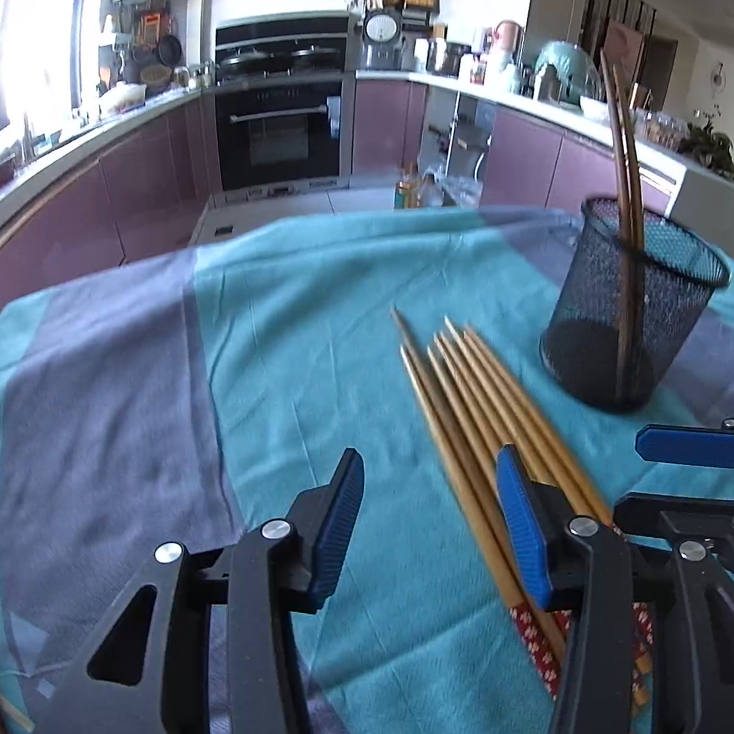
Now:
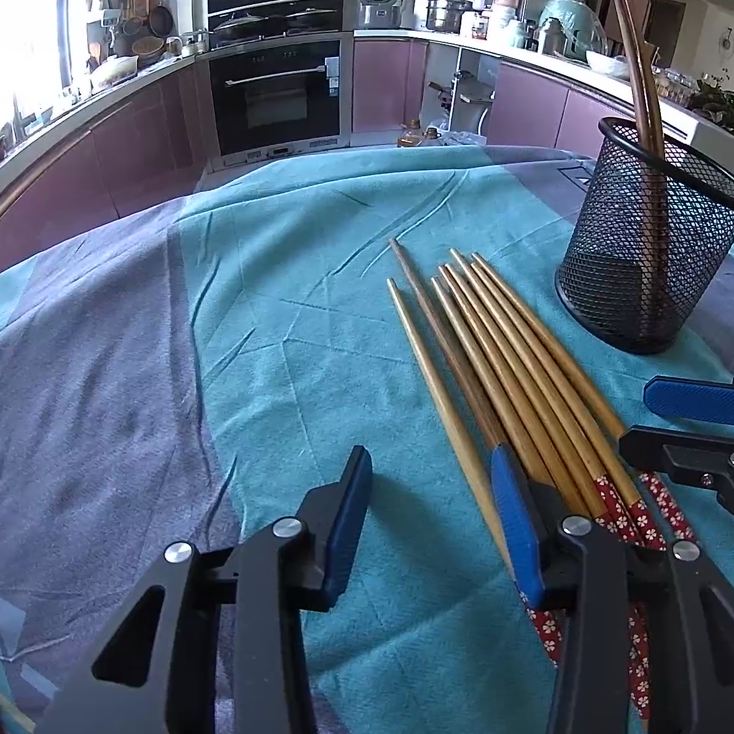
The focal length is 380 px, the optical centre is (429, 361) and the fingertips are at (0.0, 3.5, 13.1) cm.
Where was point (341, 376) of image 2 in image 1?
[348, 436]
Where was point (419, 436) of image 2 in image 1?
[415, 490]
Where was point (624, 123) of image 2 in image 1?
[605, 199]
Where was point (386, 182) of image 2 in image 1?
[386, 249]
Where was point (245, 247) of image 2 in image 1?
[258, 310]
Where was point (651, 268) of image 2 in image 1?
[626, 337]
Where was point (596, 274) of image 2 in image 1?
[577, 340]
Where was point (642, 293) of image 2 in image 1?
[617, 360]
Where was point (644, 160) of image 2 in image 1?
[623, 244]
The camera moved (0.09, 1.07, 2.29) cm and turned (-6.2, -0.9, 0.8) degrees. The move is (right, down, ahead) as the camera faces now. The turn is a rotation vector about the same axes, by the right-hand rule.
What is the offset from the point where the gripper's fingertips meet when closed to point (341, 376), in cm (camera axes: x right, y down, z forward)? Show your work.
Same point in image 1: (348, 436)
Lens distortion: too large to triangulate
Depth ≈ 15.0 cm
Right of the camera = (x - centre x) * depth / focal length = (341 - 429) * 15.0 / 380 = -3.5 cm
Down from the camera = (y - centre y) * depth / focal length = (376 - 361) * 15.0 / 380 = 0.6 cm
Offset = (right, down, depth) - fingertips = (-3.5, 0.6, 15.0) - (0.0, 3.5, 13.1) = (-3.5, -2.9, 1.9) cm
Between the fingers? no
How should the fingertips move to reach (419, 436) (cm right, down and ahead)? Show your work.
Same point in image 1: (415, 490)
Lens distortion: too large to triangulate
Depth ≈ 13.7 cm
Right of the camera = (x - centre x) * depth / focal length = (419 - 429) * 13.7 / 380 = -0.4 cm
Down from the camera = (y - centre y) * depth / focal length = (436 - 361) * 13.7 / 380 = 2.7 cm
Offset = (right, down, depth) - fingertips = (-0.4, 2.7, 13.7) - (0.0, 3.5, 13.1) = (-0.4, -0.8, 0.6) cm
Between the fingers? maybe
